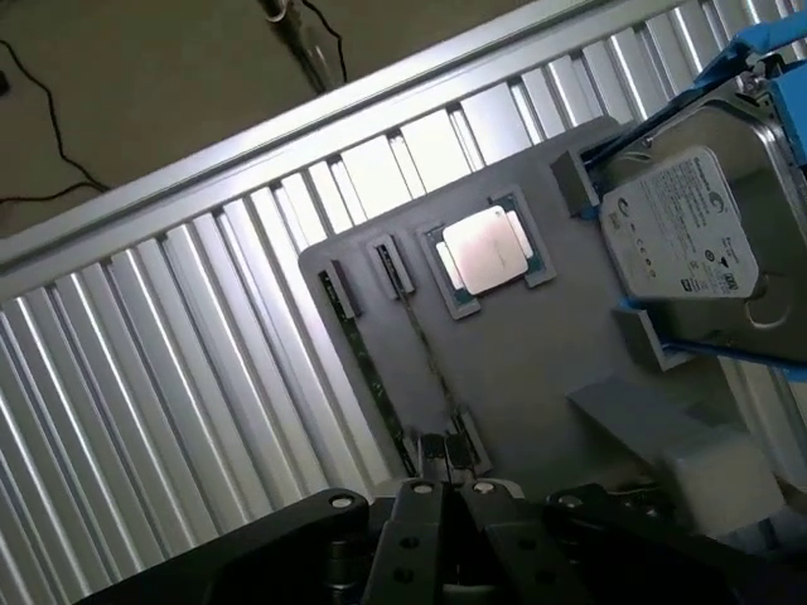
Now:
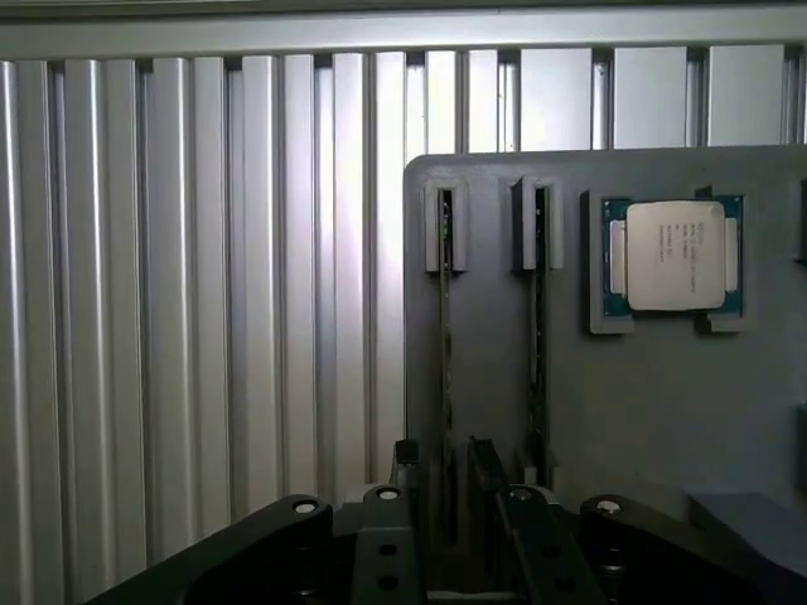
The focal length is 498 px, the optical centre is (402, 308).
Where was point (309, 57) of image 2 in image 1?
[208, 215]
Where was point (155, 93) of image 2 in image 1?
[121, 279]
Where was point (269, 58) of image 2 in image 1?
[183, 226]
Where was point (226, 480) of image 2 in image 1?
[269, 510]
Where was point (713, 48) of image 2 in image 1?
[461, 103]
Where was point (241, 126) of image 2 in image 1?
[184, 277]
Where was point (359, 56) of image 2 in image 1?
[240, 200]
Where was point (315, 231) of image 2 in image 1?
[259, 325]
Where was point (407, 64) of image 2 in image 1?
[274, 193]
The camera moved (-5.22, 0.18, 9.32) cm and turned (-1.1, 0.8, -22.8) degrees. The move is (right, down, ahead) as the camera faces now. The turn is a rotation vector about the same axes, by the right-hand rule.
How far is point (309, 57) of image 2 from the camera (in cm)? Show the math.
Same point in image 1: (208, 215)
Lens distortion: small
Without the rotation = (208, 215) rotated by (1.1, -0.8, 22.8) degrees = (253, 135)
Parallax in y = 135 - 57 = 78 px
Pixels from centre = 135 - 308 = -173 px
Depth = (focal length × move down - pixels from centre × move ahead) / parallax = (498 × 0.18 - (-173) × 9.32) / 78 = (89.64 - (-1612.36)) / 78 = 1702 / 78 = 21.8 cm
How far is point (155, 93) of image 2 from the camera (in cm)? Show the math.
Same point in image 1: (121, 279)
Lens distortion: small
Without the rotation = (121, 279) rotated by (1.1, -0.8, 22.8) degrees = (147, 160)
Parallax in y = 160 - 93 = 67 px
Pixels from centre = 160 - 308 = -148 px
Depth = (focal length × move down - pixels from centre × move ahead) / parallax = (498 × 0.18 - (-148) × 9.32) / 67 = (89.64 - (-1379.36)) / 67 = 1469 / 67 = 21.9 cm
